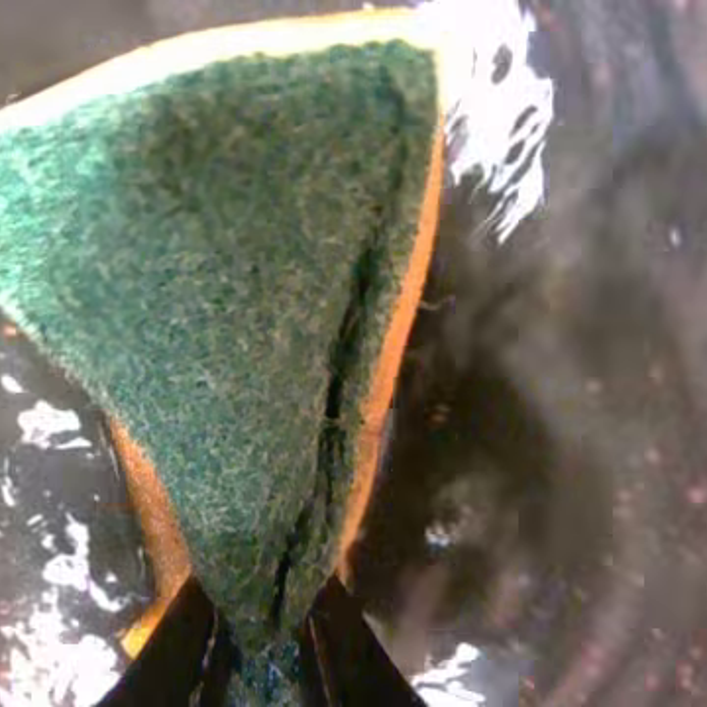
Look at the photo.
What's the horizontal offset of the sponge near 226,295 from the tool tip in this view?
Left 0.4 cm.
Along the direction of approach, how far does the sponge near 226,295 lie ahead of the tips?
About 0.6 cm.
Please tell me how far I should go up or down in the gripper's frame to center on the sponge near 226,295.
Up 4.3 cm.
